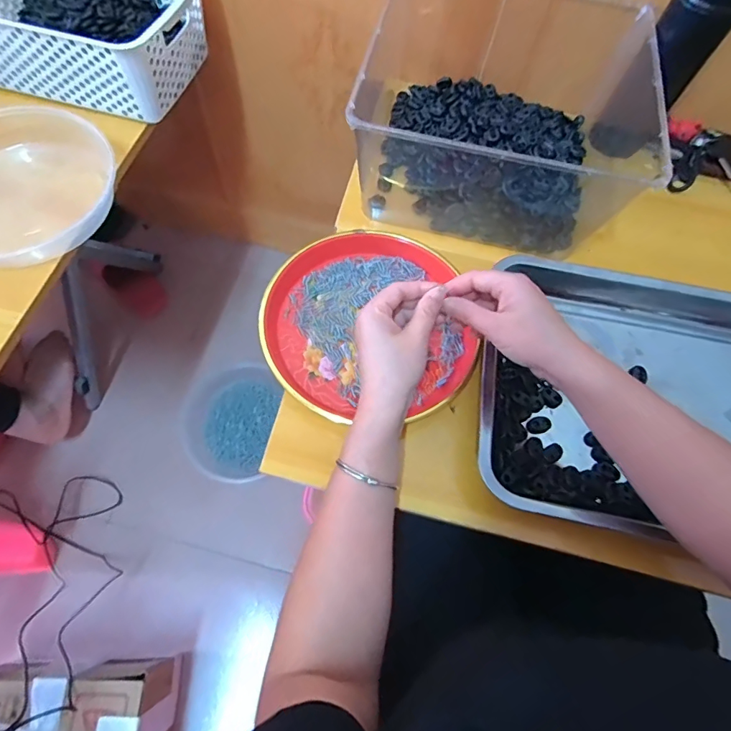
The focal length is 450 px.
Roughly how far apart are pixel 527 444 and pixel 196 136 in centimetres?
85.6

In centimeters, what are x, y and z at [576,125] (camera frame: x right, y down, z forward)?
(29.2, -33.4, 62.8)

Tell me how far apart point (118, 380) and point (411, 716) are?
0.903 metres

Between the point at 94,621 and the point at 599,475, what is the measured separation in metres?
0.837

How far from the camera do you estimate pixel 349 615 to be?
31.9 cm

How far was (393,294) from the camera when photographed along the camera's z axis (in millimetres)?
380

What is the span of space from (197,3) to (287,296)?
47.4cm

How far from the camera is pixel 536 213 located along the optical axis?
53.7 cm

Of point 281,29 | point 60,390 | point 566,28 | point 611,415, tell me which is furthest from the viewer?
point 60,390

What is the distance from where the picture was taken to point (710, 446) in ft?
1.136

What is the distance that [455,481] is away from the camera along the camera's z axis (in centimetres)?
44.5

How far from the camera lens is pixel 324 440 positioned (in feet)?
1.427

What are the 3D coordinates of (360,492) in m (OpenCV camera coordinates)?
(-0.004, 0.094, 0.340)

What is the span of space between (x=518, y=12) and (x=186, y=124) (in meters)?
0.627

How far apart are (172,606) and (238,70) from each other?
0.957 meters

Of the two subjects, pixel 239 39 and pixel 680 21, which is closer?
pixel 680 21

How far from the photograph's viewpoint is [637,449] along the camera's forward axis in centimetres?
35.4

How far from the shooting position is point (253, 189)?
38.35 inches

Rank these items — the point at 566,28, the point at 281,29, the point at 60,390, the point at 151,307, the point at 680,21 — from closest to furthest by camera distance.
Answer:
the point at 680,21
the point at 566,28
the point at 281,29
the point at 60,390
the point at 151,307

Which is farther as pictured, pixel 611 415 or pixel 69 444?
pixel 69 444

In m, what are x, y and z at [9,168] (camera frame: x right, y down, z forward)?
(-0.447, -0.248, 0.539)

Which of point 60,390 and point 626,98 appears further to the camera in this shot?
point 60,390

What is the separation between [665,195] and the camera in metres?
0.641
